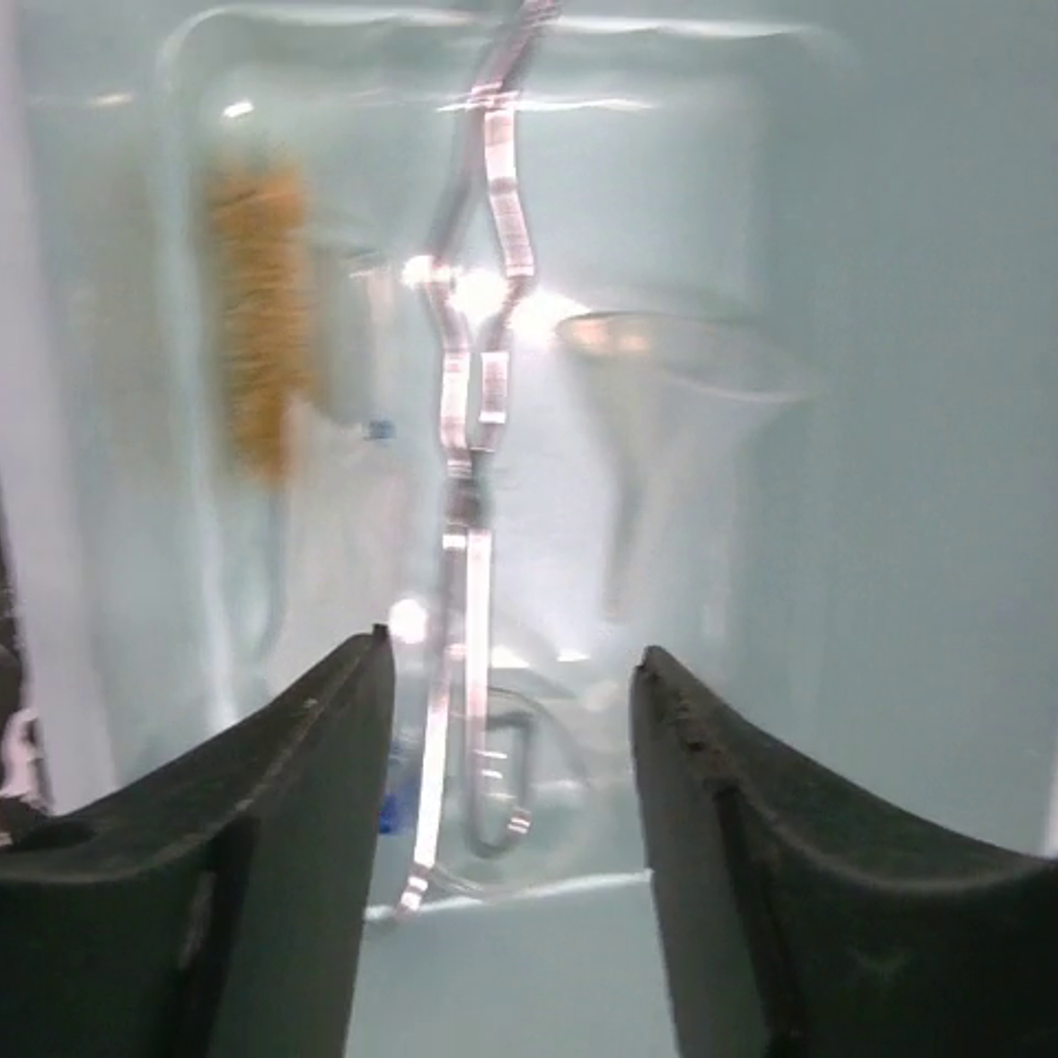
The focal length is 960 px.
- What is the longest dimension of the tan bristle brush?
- I'd put the tan bristle brush at 90mm.
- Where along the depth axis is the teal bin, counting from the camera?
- 251mm, roughly.
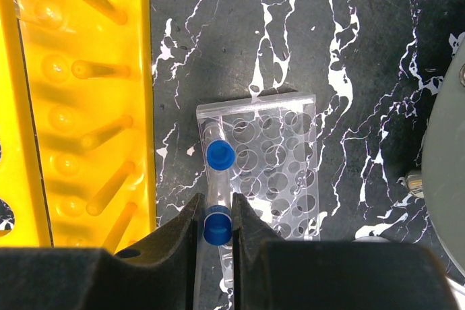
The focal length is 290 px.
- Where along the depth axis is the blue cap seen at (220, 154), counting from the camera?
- 135mm, roughly.
